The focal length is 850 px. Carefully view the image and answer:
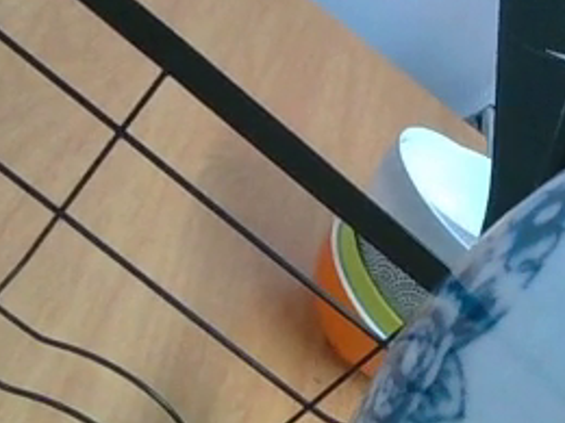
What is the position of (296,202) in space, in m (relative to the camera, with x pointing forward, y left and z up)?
(0.549, -0.010, 0.006)

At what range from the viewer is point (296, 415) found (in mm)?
424

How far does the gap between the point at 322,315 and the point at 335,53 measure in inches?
11.87

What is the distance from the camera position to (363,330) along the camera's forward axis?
0.44 m

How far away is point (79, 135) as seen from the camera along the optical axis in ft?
1.54

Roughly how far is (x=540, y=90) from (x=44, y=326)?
29.8 centimetres

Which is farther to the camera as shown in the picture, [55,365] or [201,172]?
[201,172]

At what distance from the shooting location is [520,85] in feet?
0.45

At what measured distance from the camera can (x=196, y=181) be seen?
0.51 meters

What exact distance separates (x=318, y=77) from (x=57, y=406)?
0.38 meters

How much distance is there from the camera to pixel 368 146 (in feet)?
2.12

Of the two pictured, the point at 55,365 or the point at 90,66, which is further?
the point at 90,66

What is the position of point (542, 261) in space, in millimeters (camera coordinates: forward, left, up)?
(62, -19, -4)

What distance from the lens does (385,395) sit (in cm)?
7.1

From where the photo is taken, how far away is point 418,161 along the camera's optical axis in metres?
0.45

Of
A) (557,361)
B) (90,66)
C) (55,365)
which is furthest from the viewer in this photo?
(90,66)

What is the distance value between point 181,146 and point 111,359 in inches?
6.36

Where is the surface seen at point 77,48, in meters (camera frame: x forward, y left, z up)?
(0.512, 0.121, 0.097)

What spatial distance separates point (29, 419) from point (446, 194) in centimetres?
24.5

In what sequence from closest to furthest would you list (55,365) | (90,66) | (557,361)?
(557,361), (55,365), (90,66)

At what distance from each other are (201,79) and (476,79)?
1.793 ft

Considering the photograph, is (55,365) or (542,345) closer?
(542,345)

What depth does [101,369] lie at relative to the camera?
0.39m
